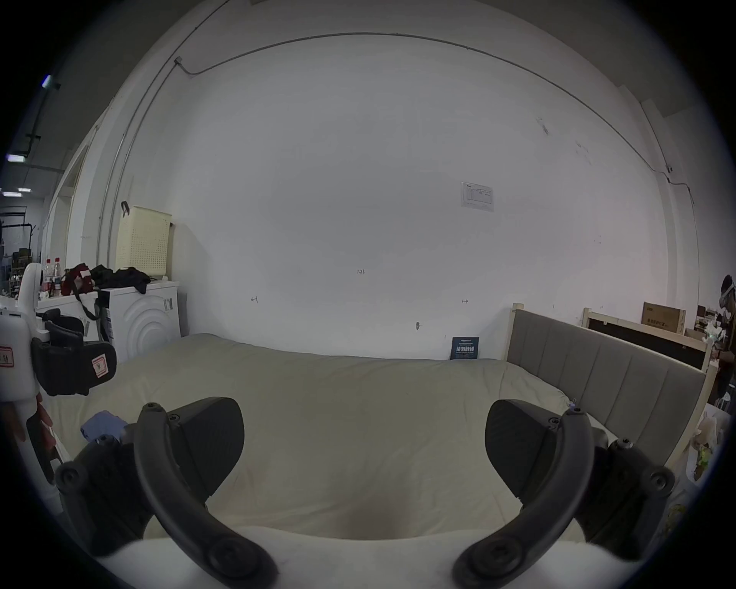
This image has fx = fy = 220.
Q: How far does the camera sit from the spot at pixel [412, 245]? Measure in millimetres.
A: 1155
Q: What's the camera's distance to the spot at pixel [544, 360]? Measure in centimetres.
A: 76.1
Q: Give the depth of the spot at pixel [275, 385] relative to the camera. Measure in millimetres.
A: 741
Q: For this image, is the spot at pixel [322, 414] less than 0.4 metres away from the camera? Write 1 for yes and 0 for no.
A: 0
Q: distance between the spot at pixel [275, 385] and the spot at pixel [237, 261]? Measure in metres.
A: 0.836
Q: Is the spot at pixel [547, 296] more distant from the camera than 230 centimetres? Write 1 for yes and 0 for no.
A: 0
